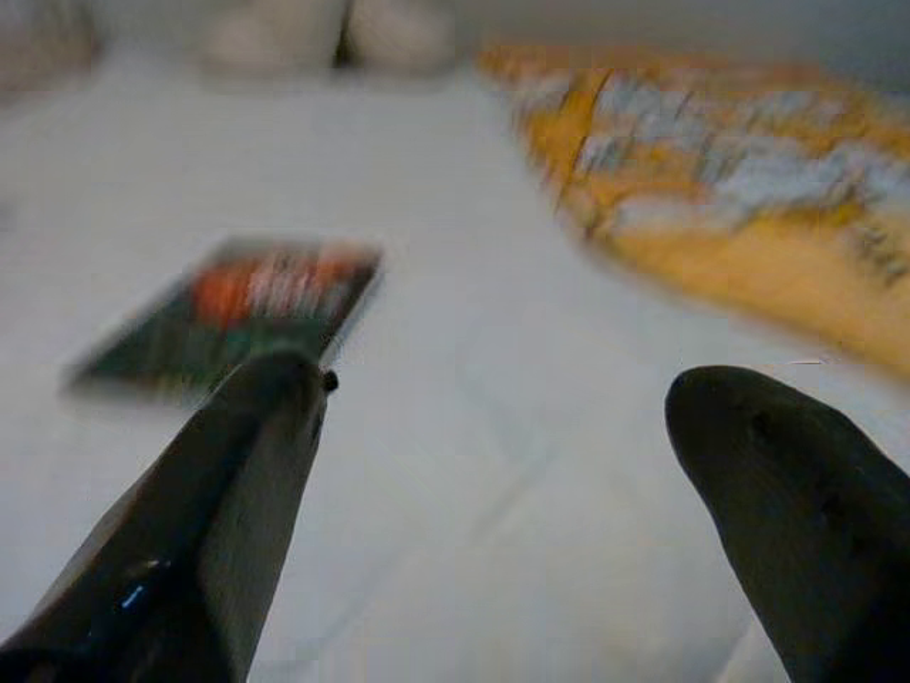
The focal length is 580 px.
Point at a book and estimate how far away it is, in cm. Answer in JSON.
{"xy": [258, 298], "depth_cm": 41.9}
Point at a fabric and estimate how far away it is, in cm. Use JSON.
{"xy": [750, 185], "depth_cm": 63.1}
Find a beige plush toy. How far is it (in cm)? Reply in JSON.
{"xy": [260, 22], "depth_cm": 97.7}
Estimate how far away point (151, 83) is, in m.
0.969
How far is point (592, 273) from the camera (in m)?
0.476
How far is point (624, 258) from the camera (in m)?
0.488
